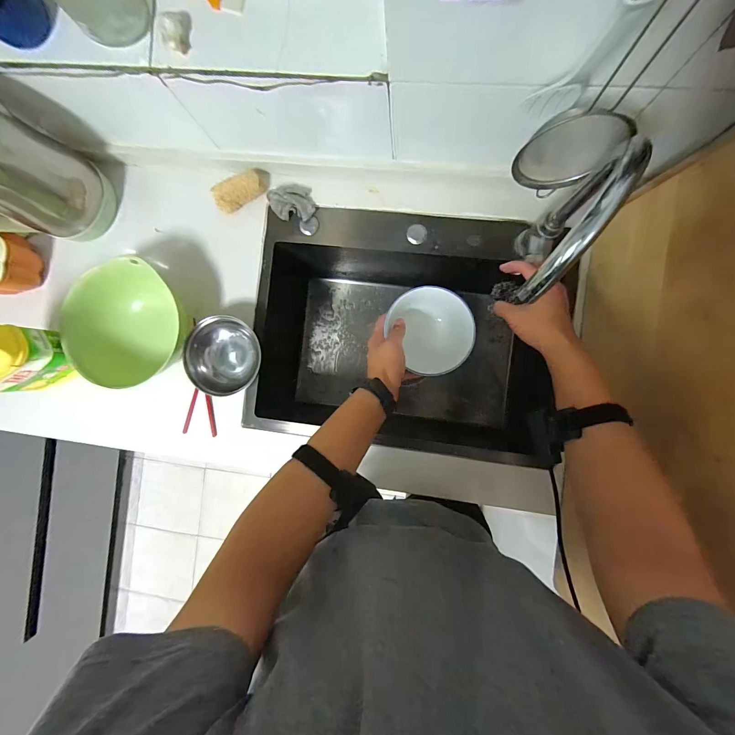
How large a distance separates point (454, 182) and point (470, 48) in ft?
0.577

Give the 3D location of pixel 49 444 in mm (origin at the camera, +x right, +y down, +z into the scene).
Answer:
(-1031, 249, 1119)

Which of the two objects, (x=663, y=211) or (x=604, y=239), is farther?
(x=604, y=239)

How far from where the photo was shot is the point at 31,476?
107.2 centimetres

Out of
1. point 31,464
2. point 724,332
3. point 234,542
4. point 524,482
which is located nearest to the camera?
point 234,542

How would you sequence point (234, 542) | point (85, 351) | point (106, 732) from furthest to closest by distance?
point (85, 351)
point (234, 542)
point (106, 732)

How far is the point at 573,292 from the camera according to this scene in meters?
0.632

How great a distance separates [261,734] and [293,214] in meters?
0.705

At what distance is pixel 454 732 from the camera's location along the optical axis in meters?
0.208

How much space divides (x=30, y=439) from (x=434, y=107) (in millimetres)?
1403

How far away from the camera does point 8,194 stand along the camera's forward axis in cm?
57.5

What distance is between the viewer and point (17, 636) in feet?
3.429

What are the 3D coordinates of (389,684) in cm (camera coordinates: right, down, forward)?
(1.4, 19.9, 21.7)

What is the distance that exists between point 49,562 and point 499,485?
1.464m

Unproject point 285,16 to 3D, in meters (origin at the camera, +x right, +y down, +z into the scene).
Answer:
(-0.110, -0.472, 0.464)

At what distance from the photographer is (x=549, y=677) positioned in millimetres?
241

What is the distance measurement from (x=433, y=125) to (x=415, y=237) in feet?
0.579

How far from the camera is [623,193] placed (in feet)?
0.988

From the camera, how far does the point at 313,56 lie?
499mm

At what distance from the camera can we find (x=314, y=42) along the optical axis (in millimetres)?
489

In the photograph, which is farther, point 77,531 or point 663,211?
point 77,531

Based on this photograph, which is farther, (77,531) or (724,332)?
(77,531)

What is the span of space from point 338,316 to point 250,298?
10.81 inches
